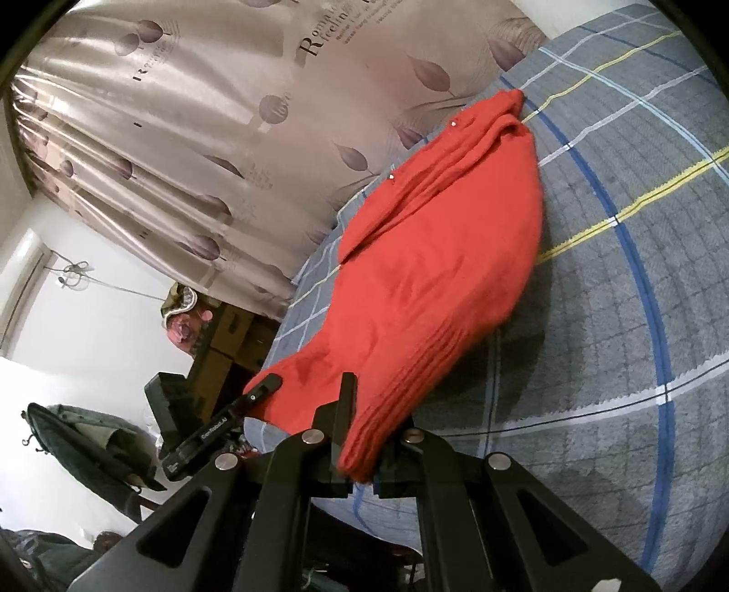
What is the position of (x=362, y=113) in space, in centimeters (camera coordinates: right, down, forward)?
(-0.2, -40.6, 47.9)

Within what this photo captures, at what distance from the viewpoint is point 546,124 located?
0.663ft

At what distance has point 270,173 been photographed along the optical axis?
25.42 inches

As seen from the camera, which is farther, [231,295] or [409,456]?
[231,295]

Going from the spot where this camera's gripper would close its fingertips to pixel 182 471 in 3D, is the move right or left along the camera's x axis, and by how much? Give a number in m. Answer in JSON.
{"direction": "left", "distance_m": 0.192}

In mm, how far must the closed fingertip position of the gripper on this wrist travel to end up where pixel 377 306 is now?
197

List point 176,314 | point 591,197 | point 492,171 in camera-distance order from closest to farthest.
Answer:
point 591,197 < point 492,171 < point 176,314

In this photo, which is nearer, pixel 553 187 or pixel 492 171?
pixel 553 187

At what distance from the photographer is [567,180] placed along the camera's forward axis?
0.160 meters

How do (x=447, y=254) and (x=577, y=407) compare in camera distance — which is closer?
(x=577, y=407)

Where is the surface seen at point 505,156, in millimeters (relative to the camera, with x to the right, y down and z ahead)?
(144, -155, 228)

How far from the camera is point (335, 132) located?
0.537 meters

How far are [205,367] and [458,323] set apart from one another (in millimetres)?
1311

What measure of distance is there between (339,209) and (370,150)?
20.9 centimetres

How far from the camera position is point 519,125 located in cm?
22.0

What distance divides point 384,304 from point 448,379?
0.459 ft

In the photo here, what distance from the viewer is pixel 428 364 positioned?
0.091 metres

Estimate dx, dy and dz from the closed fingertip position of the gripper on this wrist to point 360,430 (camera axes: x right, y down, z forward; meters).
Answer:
(-0.002, 0.000, -0.051)

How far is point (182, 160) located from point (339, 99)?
1.644 ft

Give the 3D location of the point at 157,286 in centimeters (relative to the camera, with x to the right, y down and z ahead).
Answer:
(-133.7, -14.7, 146.1)

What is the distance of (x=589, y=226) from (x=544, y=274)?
48mm

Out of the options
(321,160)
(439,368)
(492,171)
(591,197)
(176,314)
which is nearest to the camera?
(439,368)

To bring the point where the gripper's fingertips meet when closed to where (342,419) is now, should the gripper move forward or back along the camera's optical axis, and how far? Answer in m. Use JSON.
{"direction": "back", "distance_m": 0.041}

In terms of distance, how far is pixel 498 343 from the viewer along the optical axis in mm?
164

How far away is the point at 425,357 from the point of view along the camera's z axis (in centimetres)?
9.2

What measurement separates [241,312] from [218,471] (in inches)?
51.96

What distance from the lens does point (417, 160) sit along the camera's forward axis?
16.59 inches
